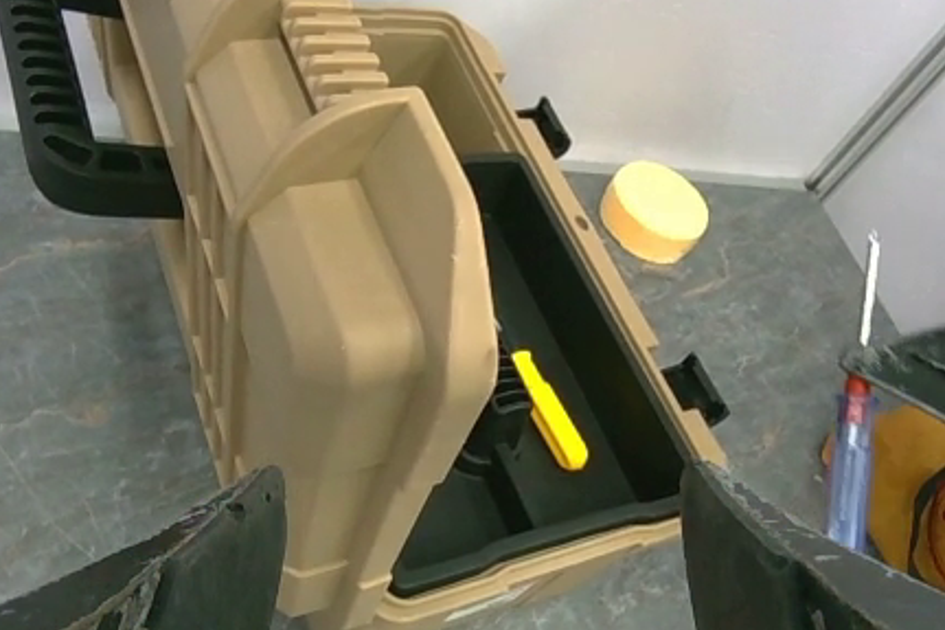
**Question:** What side-to-side motion aligns the claw with the black inner tray at (507, 503)?
**Answer:** right by 1.1 centimetres

**Question:** How far must the end effector move forward until its tips are level with the screwdriver at (847, 508)?
**Answer:** 17.5 centimetres

**Question:** how far in front of the tool tip is the black inner tray at (507, 503), along the approach
**Answer:** 17.8 centimetres

